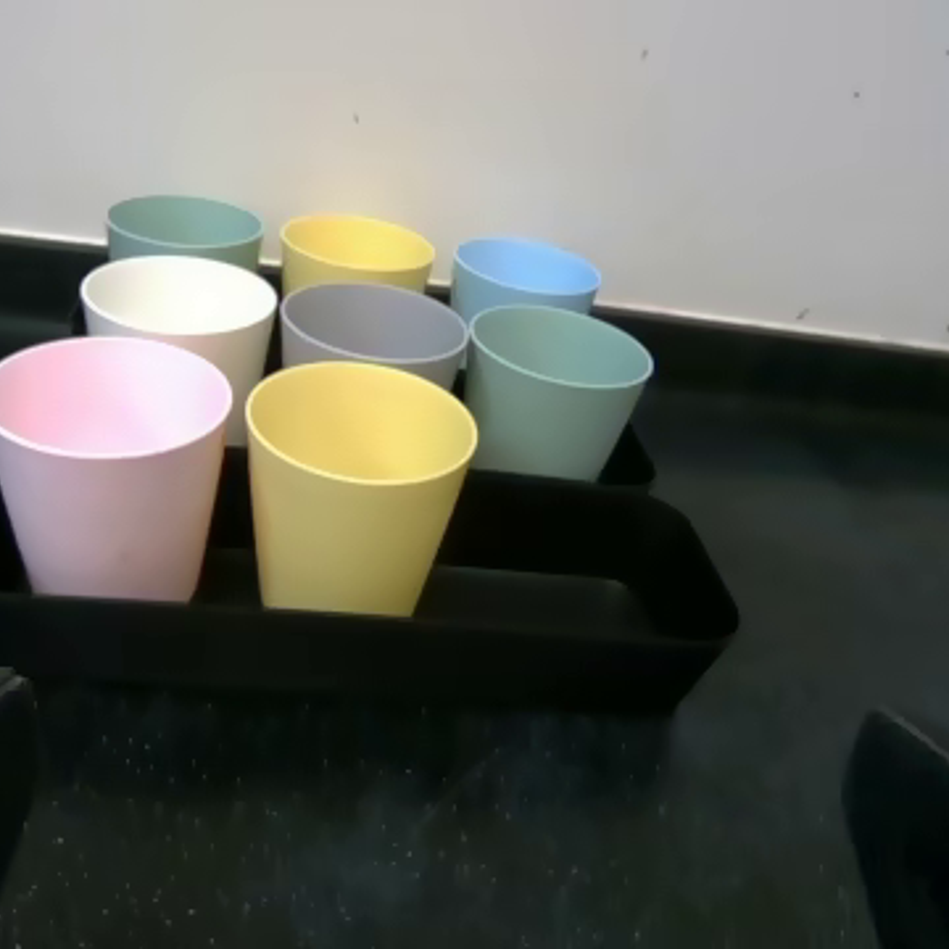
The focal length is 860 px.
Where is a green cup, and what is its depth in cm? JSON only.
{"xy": [167, 212], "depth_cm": 42.4}
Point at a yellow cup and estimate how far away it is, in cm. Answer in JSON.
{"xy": [359, 444], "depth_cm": 30.4}
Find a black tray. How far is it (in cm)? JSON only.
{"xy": [589, 578], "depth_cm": 35.7}
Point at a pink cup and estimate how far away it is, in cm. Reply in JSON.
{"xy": [104, 407], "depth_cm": 29.2}
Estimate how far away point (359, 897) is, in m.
0.231
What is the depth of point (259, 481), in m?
0.263
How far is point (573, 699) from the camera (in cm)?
29.1
